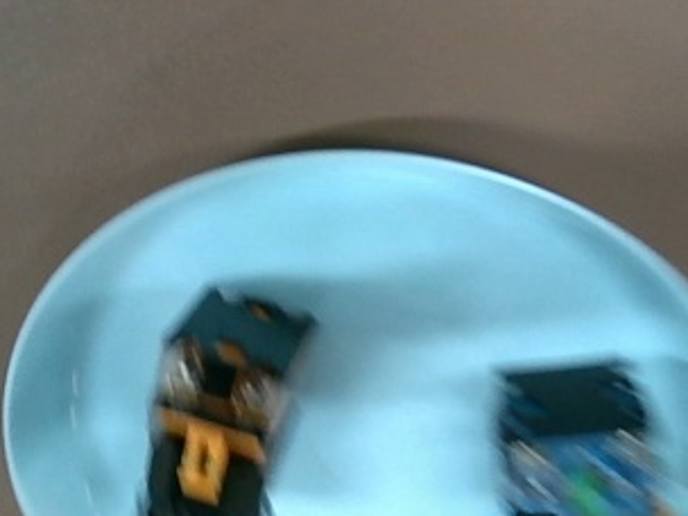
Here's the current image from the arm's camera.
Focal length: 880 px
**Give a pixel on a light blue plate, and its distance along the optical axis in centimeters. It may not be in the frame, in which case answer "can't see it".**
(376, 247), 20.4 cm

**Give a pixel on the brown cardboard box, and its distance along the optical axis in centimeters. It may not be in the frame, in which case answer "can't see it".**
can't see it

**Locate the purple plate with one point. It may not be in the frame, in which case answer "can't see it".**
can't see it

